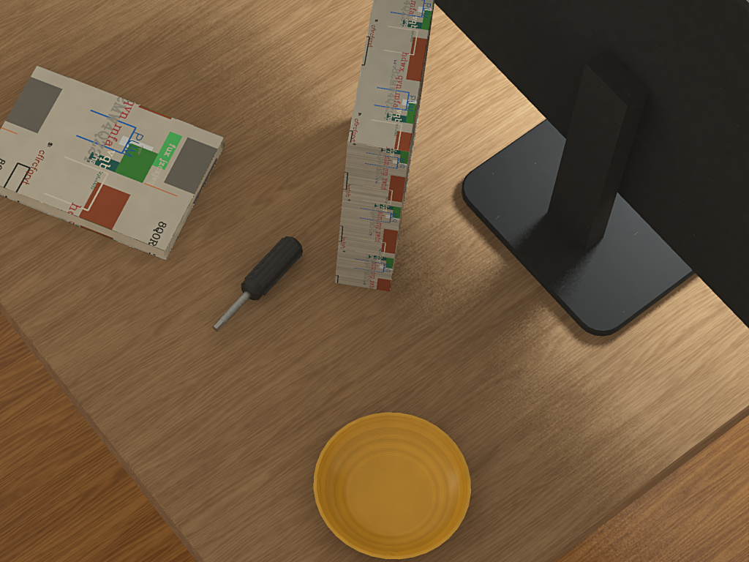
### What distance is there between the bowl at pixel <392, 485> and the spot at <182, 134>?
0.42 metres

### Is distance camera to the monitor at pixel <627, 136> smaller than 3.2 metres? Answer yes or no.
yes

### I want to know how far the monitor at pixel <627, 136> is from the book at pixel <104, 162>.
0.52 metres

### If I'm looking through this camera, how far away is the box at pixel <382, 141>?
1.96 metres

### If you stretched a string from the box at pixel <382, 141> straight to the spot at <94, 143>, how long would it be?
0.39 metres

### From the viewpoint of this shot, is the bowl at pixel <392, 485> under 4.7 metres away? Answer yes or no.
yes

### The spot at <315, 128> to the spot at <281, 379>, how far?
0.28 metres

